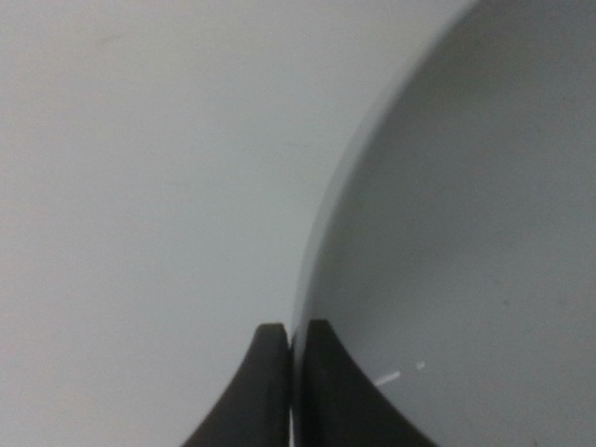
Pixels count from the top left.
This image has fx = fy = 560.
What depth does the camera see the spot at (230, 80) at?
24.1 cm.
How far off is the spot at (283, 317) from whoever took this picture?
24.9 cm.
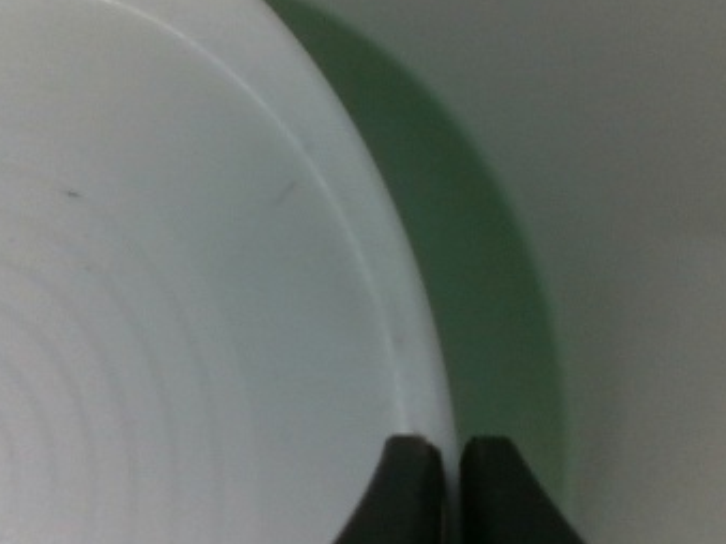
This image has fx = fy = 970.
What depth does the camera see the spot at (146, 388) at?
13.9 cm.
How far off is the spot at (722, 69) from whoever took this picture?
16.4 cm.
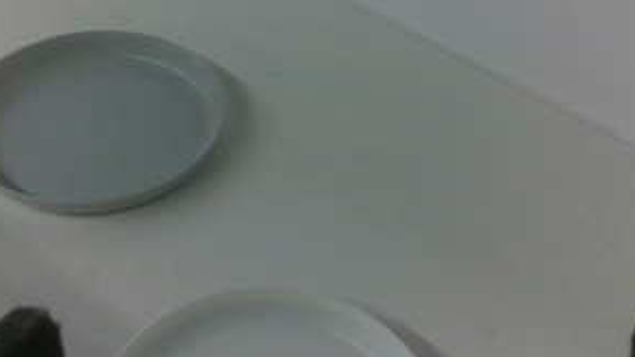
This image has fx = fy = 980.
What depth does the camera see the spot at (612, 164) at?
68.1 cm.
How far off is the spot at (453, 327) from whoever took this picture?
58.0 cm.
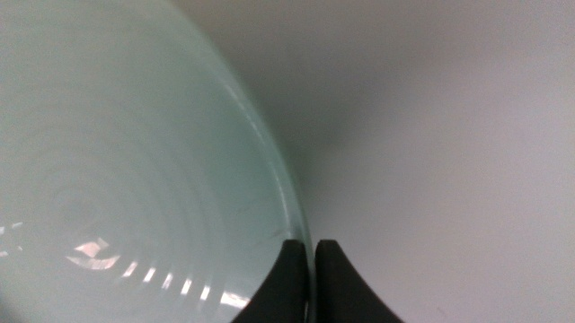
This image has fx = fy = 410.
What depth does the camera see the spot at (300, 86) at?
15.0 cm.
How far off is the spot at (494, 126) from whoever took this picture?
14.6 cm.
